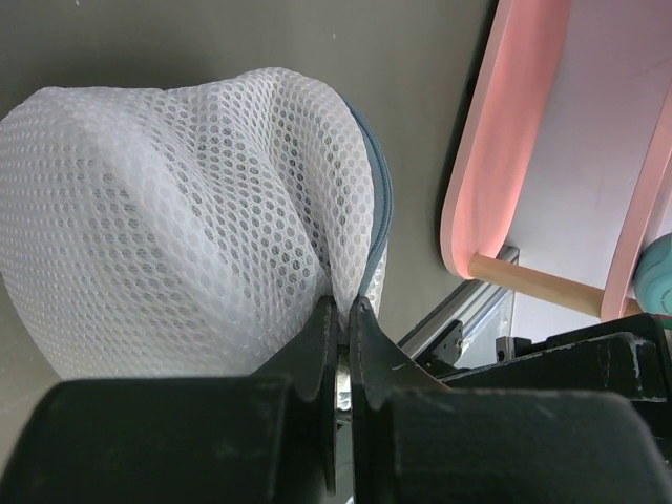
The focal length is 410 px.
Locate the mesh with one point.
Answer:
[179,210]

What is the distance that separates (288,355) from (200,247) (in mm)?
49

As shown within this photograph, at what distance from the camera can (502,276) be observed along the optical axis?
0.48m

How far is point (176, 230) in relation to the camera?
4.68 inches

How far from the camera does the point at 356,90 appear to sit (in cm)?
31.9

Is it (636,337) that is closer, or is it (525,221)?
(636,337)

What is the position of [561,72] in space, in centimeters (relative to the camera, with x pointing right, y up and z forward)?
(30.0, 24.6, 55.5)

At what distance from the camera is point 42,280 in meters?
0.14

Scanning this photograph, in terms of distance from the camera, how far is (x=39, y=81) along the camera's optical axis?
17.5 cm

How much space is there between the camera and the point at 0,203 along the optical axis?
0.14 meters

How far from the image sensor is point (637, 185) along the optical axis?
13.29 inches

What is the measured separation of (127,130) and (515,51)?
0.45 meters

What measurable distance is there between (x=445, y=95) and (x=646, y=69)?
0.29 metres

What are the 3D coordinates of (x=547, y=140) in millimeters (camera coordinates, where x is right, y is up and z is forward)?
(306, 167, 604)

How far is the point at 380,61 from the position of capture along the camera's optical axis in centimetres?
32.9

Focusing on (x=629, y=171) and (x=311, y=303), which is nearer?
(x=311, y=303)

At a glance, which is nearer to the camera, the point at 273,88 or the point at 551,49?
the point at 273,88
